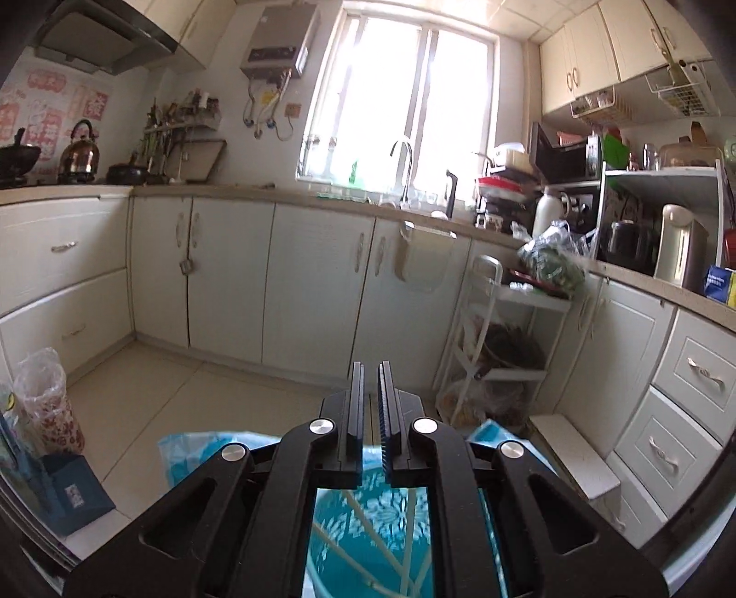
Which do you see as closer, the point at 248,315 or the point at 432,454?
the point at 432,454

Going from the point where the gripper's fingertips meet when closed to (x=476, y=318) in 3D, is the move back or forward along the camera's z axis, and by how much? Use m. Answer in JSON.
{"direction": "forward", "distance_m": 0.813}

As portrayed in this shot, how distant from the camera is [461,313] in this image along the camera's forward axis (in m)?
1.072

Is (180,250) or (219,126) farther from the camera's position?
(219,126)

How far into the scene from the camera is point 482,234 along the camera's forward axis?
102.7 centimetres

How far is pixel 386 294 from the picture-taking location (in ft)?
3.504

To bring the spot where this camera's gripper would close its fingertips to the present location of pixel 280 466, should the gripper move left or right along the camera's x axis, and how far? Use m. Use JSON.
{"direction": "left", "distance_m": 0.021}

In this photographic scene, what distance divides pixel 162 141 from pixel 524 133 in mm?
2304

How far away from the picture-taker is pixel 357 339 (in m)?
1.112

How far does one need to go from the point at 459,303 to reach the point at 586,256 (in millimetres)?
548

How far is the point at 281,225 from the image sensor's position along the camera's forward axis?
3.277 feet

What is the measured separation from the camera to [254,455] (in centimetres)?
6.9

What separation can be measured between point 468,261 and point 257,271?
2.683ft

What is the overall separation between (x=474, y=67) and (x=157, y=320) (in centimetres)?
248.0

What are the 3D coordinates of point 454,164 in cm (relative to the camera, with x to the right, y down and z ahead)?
(55.1, -82.7, 155.3)

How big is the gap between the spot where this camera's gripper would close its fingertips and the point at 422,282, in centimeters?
87.8

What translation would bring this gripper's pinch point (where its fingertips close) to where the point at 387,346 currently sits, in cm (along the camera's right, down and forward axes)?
(8.6, 15.4, 98.9)

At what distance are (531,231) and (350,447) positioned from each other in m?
1.459

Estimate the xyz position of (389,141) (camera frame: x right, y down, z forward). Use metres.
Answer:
(0.146, -0.938, 1.510)

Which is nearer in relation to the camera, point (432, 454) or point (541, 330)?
point (432, 454)

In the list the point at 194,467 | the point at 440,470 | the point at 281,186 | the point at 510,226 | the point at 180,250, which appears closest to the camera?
the point at 440,470

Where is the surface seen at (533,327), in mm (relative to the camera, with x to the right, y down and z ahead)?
(737, 127, 1086)

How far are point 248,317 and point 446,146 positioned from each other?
1.489 metres

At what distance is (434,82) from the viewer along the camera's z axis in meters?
1.419

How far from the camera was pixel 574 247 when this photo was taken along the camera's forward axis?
0.808 metres

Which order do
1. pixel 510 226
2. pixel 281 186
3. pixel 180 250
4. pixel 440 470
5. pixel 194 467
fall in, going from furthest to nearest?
pixel 281 186, pixel 510 226, pixel 180 250, pixel 194 467, pixel 440 470

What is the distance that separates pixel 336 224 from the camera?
1004 millimetres
